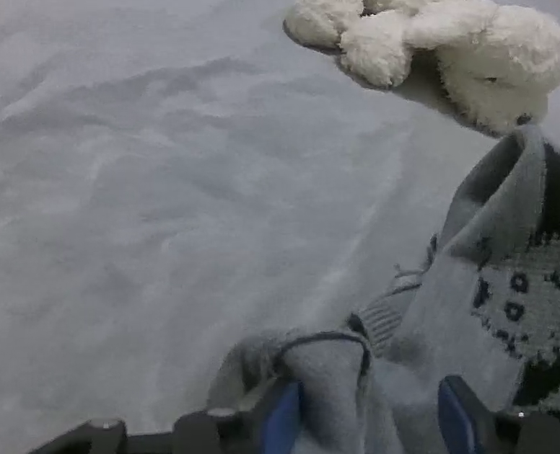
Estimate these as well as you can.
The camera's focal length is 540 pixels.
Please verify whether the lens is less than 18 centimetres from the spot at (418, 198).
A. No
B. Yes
A.

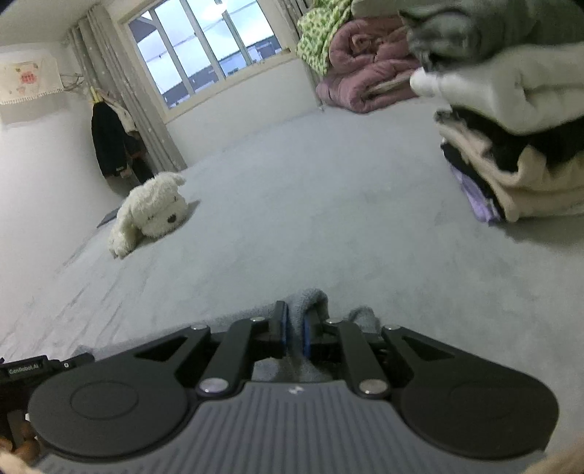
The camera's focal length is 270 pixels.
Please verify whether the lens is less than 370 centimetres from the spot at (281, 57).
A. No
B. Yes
B.

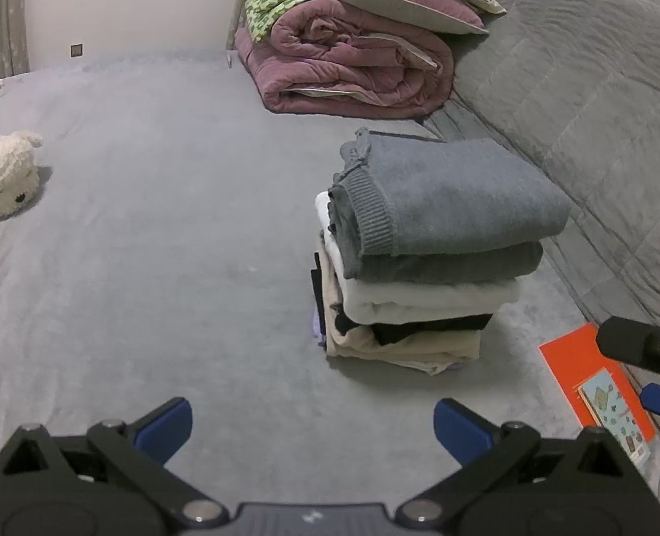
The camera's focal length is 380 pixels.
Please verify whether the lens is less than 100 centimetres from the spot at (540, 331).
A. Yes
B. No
A.

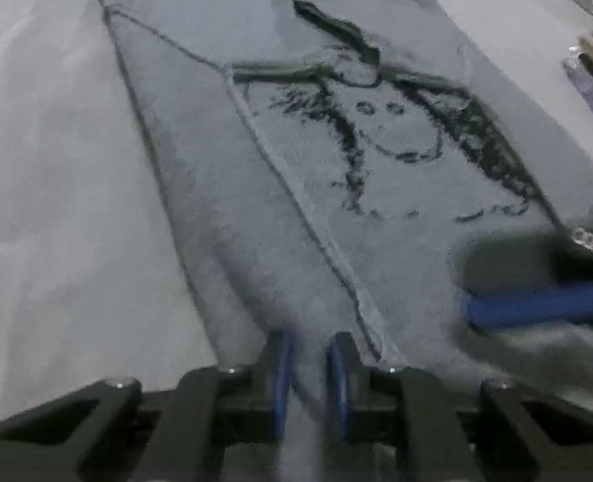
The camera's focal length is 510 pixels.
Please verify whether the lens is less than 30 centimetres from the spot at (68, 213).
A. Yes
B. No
A.

